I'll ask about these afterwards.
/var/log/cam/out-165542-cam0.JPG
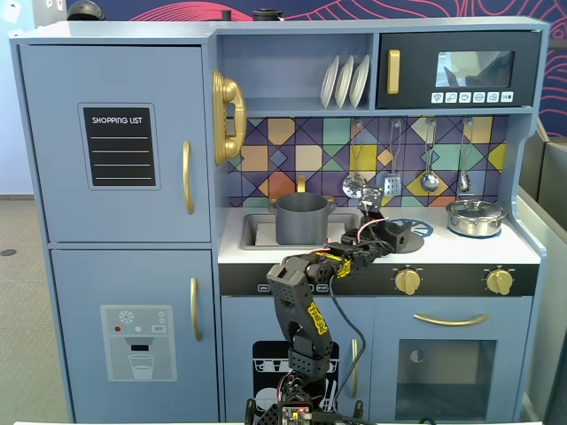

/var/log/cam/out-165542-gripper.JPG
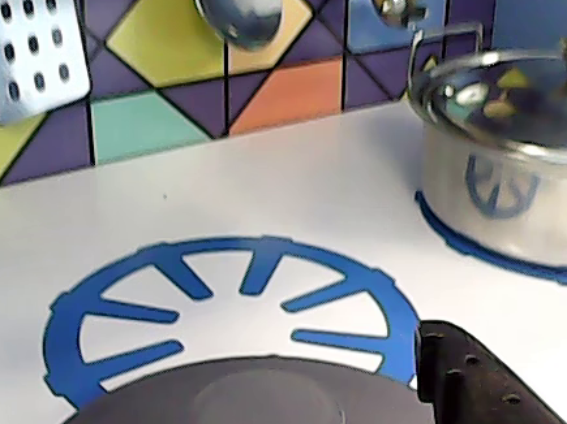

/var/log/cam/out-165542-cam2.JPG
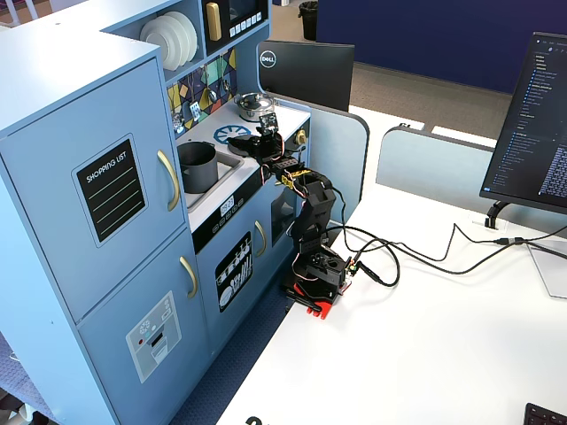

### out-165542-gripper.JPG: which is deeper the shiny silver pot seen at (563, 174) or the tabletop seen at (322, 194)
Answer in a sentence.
I think the tabletop.

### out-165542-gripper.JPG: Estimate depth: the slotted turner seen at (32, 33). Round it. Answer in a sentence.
It's 27 cm away.

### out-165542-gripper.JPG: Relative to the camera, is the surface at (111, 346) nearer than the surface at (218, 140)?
Yes

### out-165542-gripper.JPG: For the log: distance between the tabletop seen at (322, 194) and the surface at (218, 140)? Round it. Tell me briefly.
Approximately 6 cm.

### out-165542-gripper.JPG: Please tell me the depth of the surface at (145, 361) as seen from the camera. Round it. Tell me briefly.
Maybe 21 cm.

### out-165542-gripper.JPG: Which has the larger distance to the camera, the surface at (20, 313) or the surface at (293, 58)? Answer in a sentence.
The surface at (293, 58) lies farther out.

